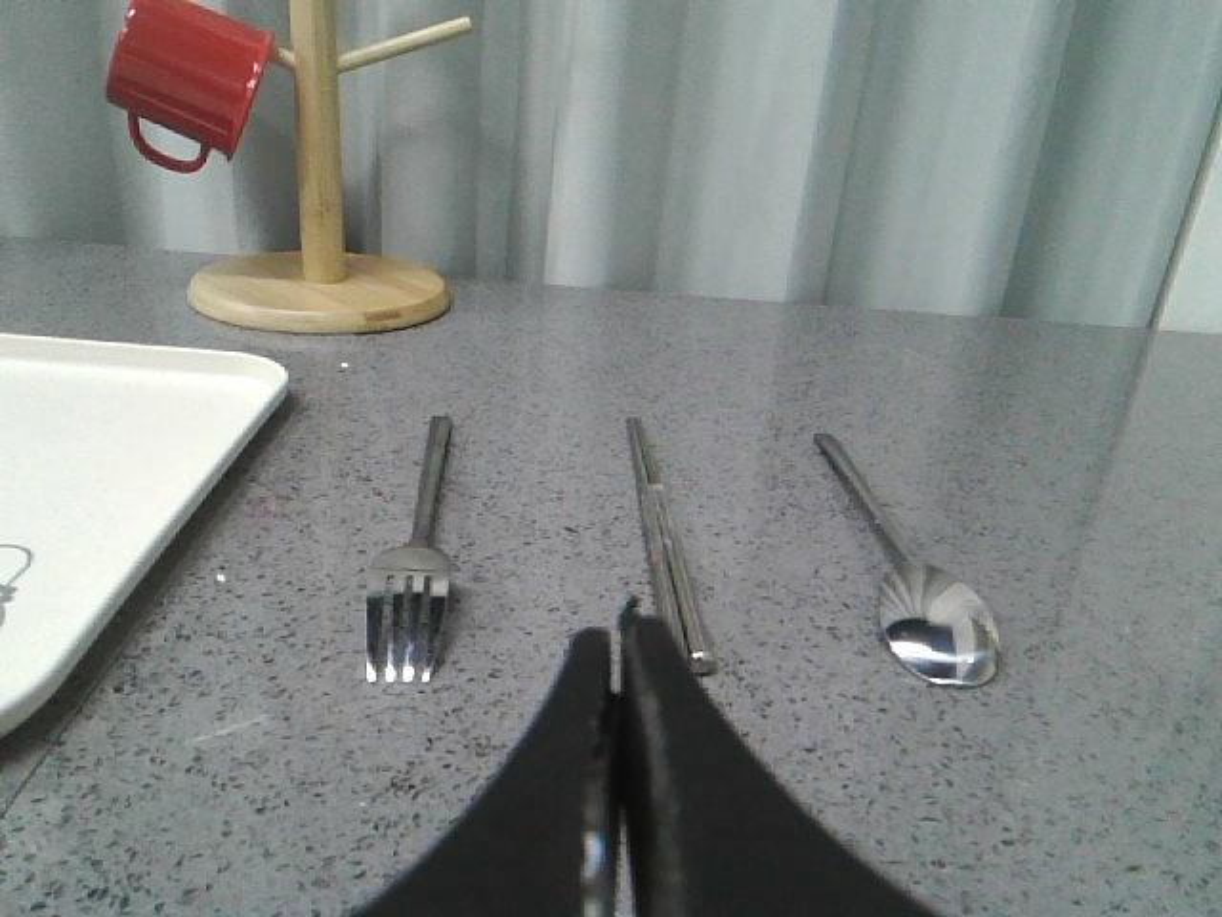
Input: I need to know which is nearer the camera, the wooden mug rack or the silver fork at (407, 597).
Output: silver fork
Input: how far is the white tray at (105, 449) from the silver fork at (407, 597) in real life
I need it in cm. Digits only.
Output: 16.4
